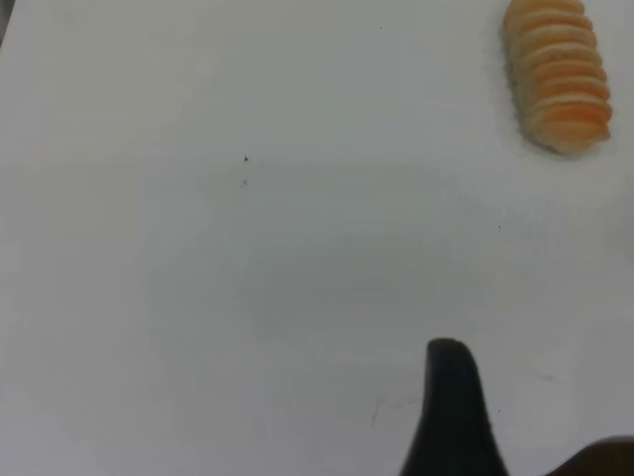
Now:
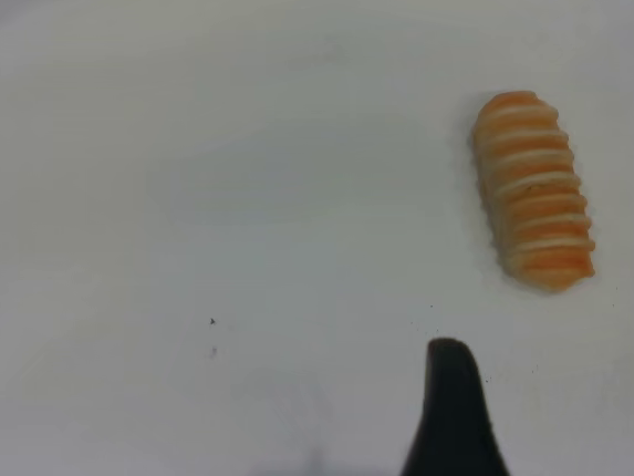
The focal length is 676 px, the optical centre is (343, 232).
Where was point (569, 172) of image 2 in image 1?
[591, 48]
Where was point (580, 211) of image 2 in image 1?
[600, 79]
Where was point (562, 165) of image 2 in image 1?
[585, 41]
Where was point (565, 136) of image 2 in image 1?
[590, 22]
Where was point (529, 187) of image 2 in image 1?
[552, 54]
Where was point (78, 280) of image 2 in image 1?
[127, 120]
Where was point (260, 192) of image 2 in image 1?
[301, 62]
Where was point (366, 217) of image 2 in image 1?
[398, 88]
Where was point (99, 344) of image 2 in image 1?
[141, 172]
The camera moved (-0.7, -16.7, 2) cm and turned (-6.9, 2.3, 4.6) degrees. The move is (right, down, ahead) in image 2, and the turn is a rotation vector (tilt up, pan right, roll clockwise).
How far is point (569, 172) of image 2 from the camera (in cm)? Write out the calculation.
Same point in image 1: (591, 48)
Lens distortion: small
With the camera's turn undone = (591, 48) rotated by (6.9, -2.3, -4.6) degrees = (551, -59)
Shift in y = -59 − 172 = -231 px
Pixels from centre = -59 − 232 = -291 px
Depth = (focal length × move down − pixels from centre × move ahead) ÷ shift = (676 × (-16.7) − (-291) × 2) ÷ (-231) = (-11289.2 − (-582)) ÷ (-231) = -10707.2 ÷ (-231) = 46.4 cm
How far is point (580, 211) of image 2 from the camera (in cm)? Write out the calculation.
Same point in image 1: (600, 79)
Lens distortion: small
With the camera's turn undone = (600, 79) rotated by (6.9, -2.3, -4.6) degrees = (562, -26)
Shift in y = -26 − 211 = -237 px
Pixels from centre = -26 − 232 = -258 px
Depth = (focal length × move down − pixels from centre × move ahead) ÷ shift = (676 × (-16.7) − (-258) × 2) ÷ (-237) = (-11289.2 − (-516)) ÷ (-237) = -10773.2 ÷ (-237) = 45.5 cm
